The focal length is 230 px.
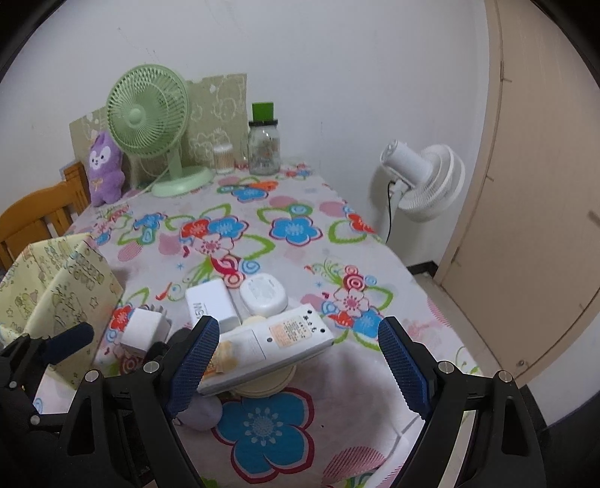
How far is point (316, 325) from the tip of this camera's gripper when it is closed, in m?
0.07

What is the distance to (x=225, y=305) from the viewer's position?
21.0 cm

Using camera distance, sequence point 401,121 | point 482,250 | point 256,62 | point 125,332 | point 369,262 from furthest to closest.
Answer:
point 482,250 > point 401,121 > point 256,62 > point 369,262 > point 125,332

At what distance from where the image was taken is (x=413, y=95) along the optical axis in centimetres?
60.2

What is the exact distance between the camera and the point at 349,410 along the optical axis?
156mm

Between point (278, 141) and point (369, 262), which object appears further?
point (278, 141)

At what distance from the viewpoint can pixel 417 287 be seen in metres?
0.26

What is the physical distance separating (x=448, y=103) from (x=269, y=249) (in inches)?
37.29

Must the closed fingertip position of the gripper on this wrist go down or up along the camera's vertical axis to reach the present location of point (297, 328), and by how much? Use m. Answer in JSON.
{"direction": "down", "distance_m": 0.024}

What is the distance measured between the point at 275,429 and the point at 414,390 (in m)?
0.13

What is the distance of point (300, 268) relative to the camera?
0.29 metres

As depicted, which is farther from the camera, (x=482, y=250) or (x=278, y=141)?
(x=482, y=250)

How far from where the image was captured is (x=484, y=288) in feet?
2.98

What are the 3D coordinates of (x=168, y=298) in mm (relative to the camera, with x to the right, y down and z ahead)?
(-156, 50, 243)

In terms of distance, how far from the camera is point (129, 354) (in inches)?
7.08

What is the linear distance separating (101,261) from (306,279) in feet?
0.84

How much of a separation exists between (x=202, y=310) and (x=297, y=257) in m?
0.14

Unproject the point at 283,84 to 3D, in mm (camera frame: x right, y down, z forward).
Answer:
(-43, -493, 525)

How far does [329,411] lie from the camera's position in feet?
0.51

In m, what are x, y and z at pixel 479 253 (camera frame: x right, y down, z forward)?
(0.928, -0.016, 0.914)

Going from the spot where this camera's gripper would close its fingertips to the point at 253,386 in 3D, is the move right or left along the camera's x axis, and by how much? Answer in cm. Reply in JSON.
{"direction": "left", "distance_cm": 3.8}

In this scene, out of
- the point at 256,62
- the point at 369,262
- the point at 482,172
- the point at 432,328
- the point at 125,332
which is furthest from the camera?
the point at 482,172

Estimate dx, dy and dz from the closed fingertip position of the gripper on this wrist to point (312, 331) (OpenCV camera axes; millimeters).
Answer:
(11, 26, 58)

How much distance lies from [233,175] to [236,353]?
49.7 cm

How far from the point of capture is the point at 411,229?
1023 mm

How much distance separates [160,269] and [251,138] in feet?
1.26
